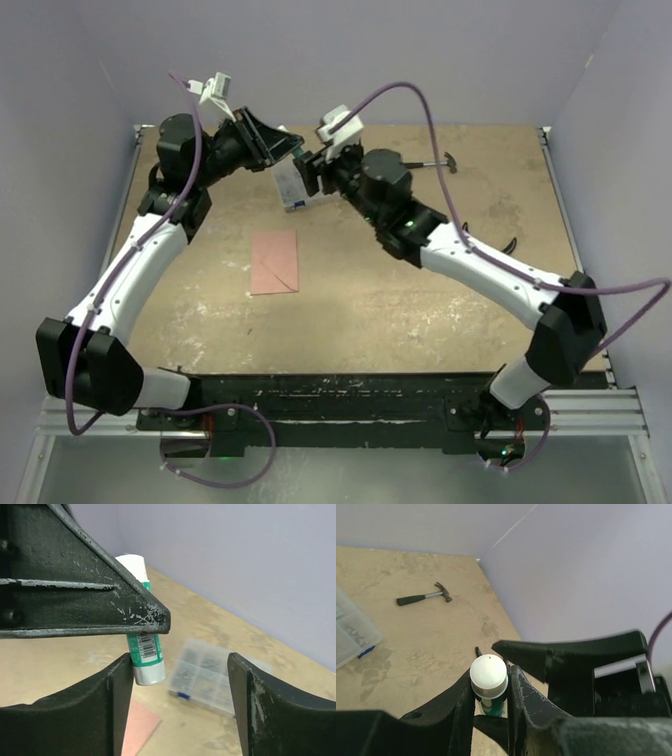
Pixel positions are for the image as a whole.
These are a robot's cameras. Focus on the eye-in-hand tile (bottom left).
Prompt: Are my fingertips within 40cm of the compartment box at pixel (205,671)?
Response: yes

